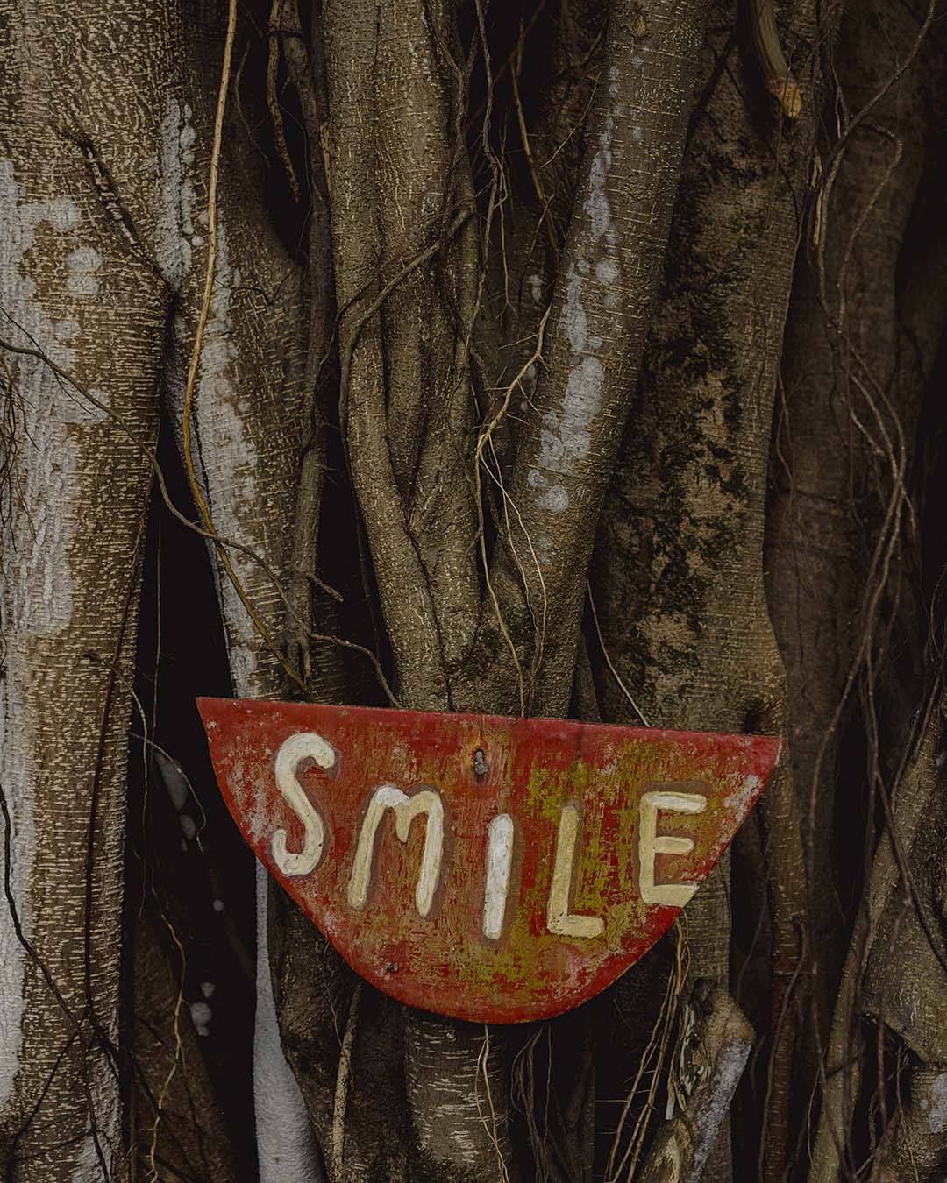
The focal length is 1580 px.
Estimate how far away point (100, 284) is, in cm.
121.0
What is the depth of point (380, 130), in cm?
116.6
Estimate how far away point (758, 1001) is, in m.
1.435
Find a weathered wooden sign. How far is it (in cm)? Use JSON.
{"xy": [482, 840], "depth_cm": 108.9}
